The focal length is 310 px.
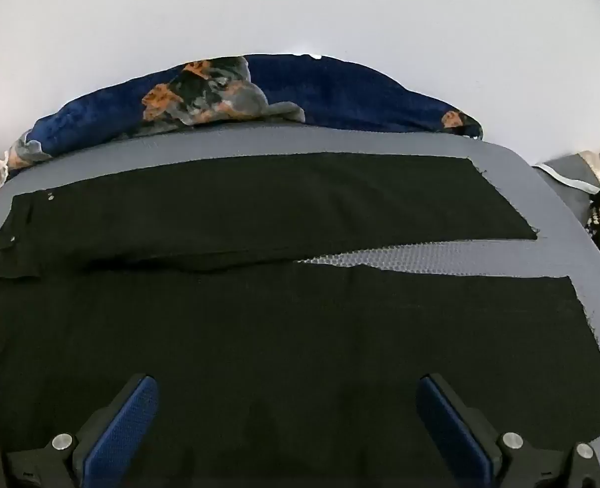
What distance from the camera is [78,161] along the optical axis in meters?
0.466

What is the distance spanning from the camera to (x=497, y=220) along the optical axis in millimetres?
358

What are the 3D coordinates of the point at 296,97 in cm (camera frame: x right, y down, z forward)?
(-0.4, -25.2, 48.7)

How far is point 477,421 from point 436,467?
0.411ft

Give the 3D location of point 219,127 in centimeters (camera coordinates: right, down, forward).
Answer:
(-14.1, -21.3, 51.6)

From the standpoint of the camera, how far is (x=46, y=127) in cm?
45.5

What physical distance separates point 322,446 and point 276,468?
0.034 m

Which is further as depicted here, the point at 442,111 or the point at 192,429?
the point at 442,111

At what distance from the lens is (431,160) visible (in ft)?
1.492

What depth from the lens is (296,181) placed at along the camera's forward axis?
38.7 centimetres

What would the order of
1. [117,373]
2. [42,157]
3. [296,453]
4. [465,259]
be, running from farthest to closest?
[42,157], [465,259], [117,373], [296,453]

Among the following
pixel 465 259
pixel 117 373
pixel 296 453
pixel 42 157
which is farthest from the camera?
pixel 42 157

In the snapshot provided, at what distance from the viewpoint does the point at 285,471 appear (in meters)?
0.160

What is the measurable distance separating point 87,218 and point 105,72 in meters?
0.400

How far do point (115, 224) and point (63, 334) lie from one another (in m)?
0.150

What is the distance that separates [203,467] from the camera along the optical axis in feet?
0.539

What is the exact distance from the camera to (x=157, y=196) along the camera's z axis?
0.366 meters

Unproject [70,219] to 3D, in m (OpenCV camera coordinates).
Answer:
(-0.311, -0.046, 0.336)

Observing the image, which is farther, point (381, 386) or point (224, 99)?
point (224, 99)

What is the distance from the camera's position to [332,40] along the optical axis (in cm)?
50.7

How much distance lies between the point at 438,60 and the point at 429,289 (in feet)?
1.768

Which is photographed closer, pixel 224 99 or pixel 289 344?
pixel 289 344

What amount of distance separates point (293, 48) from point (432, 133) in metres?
0.314
